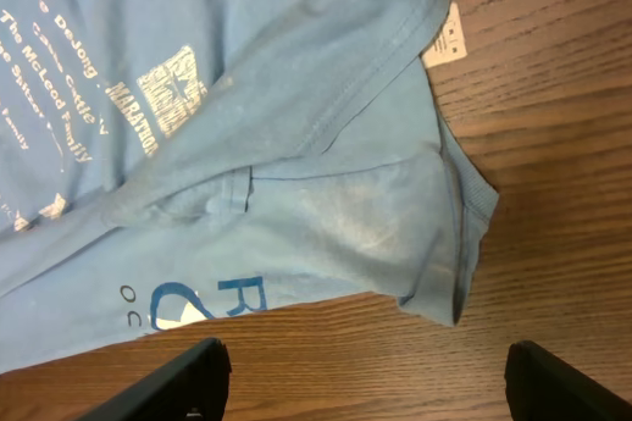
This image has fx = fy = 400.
Which way, up or down in the wrist camera picture, should the jaws move so they point straight at the small white tag?

up

In order to align with the small white tag, should the arm translate left or right?

right

What's the z-distance of the small white tag from the camera? Round it.

20 cm

